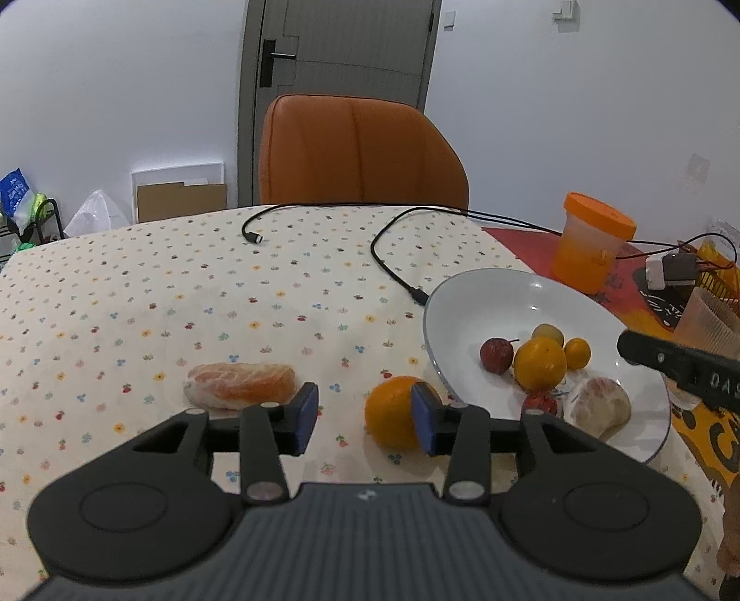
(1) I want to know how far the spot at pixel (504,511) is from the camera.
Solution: Its depth is about 5.1 cm.
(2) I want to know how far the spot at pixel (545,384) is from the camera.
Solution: Its depth is about 20.6 cm.
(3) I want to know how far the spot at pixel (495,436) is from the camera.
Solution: Its depth is about 9.0 cm.
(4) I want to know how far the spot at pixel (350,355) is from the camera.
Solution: Its depth is about 23.7 cm.
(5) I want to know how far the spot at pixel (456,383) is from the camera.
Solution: Its depth is about 18.7 cm.
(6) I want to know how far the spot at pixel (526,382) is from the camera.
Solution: Its depth is about 21.2 cm.
